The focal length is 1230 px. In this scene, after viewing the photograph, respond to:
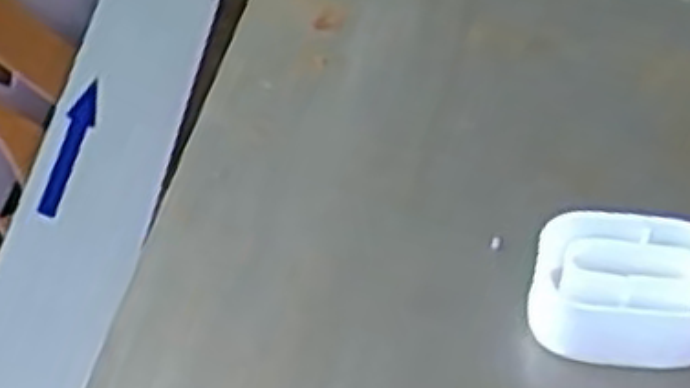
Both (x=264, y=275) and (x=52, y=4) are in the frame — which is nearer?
(x=264, y=275)

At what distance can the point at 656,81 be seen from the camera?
644mm

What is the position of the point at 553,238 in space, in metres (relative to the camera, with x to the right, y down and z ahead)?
(0.090, 0.019, 0.528)

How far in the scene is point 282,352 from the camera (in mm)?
549

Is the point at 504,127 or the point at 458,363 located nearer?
the point at 458,363

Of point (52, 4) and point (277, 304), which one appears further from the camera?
point (52, 4)

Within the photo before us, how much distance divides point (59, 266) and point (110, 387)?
1.04m

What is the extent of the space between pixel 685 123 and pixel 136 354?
29.7 cm

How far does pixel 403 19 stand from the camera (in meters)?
0.67

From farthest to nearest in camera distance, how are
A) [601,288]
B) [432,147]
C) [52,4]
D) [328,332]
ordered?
1. [52,4]
2. [432,147]
3. [328,332]
4. [601,288]

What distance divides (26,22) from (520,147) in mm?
1091

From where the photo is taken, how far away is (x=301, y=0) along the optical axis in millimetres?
679

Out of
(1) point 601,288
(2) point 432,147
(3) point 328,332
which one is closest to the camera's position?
(1) point 601,288

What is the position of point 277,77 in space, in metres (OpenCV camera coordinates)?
(-0.035, -0.060, 0.639)

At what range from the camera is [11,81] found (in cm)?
151.9

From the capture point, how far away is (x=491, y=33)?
2.179ft

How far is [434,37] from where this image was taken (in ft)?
2.18

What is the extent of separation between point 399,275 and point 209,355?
95mm

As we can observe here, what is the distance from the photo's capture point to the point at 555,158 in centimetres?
59.9

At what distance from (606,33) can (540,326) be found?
216 millimetres

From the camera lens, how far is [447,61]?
2.148 ft

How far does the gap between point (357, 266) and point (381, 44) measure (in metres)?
0.14

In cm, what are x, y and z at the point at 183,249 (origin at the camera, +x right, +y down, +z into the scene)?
(-7.6, 2.7, 58.8)
